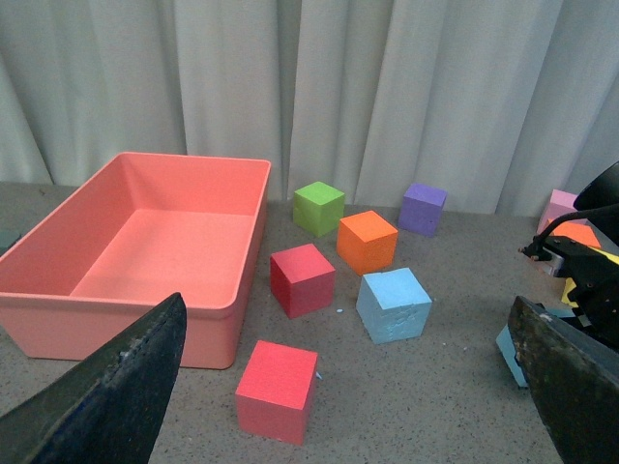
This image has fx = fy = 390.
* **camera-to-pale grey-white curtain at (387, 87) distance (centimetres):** 60
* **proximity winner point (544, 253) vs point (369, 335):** point (544, 253)
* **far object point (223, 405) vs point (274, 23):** point (274, 23)
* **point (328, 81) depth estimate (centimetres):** 60
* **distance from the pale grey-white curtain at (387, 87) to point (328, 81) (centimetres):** 9
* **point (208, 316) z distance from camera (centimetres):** 35
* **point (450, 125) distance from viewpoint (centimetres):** 64
